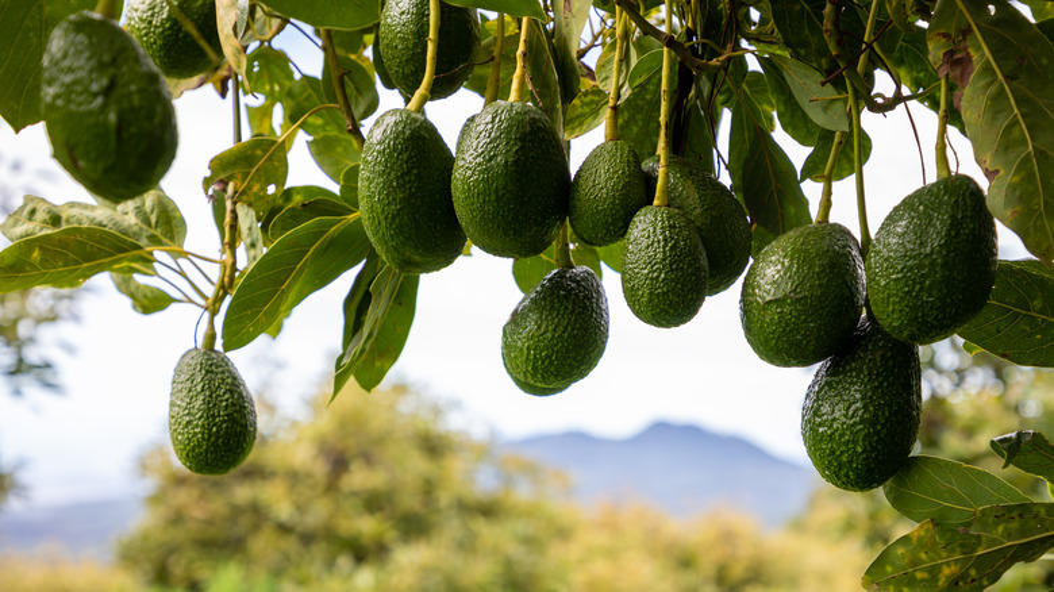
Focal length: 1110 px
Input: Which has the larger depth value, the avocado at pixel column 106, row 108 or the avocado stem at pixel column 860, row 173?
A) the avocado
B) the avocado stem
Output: B) the avocado stem
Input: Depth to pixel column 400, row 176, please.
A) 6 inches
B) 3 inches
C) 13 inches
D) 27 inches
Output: D) 27 inches
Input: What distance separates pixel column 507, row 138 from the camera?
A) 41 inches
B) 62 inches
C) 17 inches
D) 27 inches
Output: D) 27 inches
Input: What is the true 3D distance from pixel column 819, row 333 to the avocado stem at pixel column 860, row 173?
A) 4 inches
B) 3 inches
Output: A) 4 inches
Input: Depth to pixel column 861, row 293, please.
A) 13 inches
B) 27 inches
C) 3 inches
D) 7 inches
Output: B) 27 inches
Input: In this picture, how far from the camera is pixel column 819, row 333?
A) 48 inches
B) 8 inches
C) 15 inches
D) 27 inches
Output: D) 27 inches
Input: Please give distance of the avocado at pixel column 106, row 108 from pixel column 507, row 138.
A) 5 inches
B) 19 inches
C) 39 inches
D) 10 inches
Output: D) 10 inches
